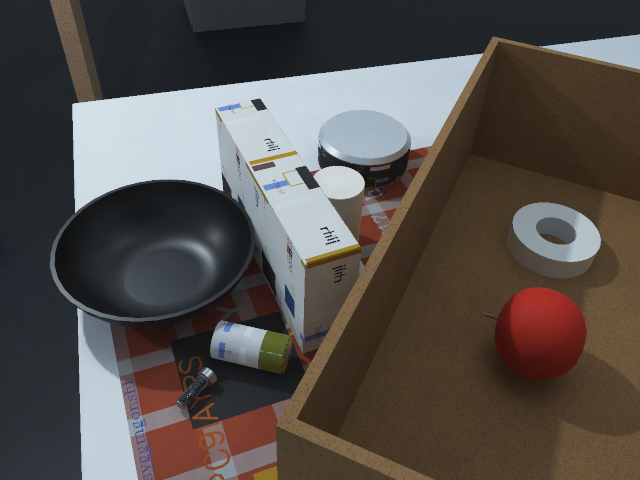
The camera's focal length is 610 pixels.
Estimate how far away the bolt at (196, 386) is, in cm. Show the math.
Physical size: about 3.0 cm
Endpoints: (178, 406), (212, 371)
Apparent size = sqrt((212 - 178)^2 + (406 - 371)^2) = 49 px
Depth = focal length * physical size / apparent size = 610 * 3.0 / 49 = 37.3 cm
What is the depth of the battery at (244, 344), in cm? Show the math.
Physical size: about 5.2 cm
Endpoints: (212, 337), (289, 355)
Apparent size = sqrt((289 - 212)^2 + (355 - 337)^2) = 79 px
Depth = focal length * physical size / apparent size = 610 * 5.2 / 79 = 40.2 cm
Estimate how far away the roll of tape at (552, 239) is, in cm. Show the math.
Physical size: about 6.7 cm
Endpoints: (512, 220), (592, 259)
Apparent size = sqrt((592 - 512)^2 + (259 - 220)^2) = 89 px
Depth = focal length * physical size / apparent size = 610 * 6.7 / 89 = 45.9 cm
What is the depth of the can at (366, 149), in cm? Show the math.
Physical size: about 8.2 cm
Endpoints: (318, 141), (408, 156)
Apparent size = sqrt((408 - 318)^2 + (156 - 141)^2) = 91 px
Depth = focal length * physical size / apparent size = 610 * 8.2 / 91 = 55.0 cm
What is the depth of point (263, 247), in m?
0.450
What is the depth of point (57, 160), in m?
1.670
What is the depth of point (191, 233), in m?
0.495
